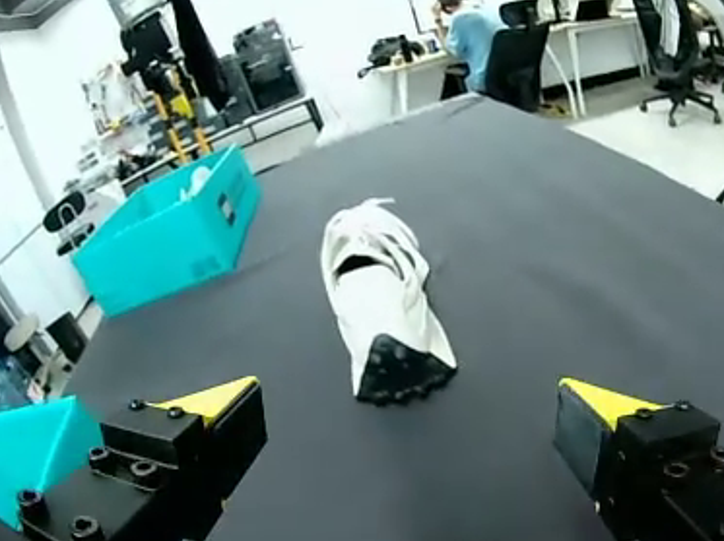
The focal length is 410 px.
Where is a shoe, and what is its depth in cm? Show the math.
Position in the image: (373, 268)
Edges: (337, 315), (422, 290)
Span in pixels = √((422 - 337)² + (315 - 290)²) = 89 px
True span ≈ 7.4 cm
Depth = focal length × true span / span in pixels = 410 × 7.4 / 89 = 34.1 cm
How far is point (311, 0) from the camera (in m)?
2.784
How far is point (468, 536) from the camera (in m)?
0.207
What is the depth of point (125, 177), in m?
2.686
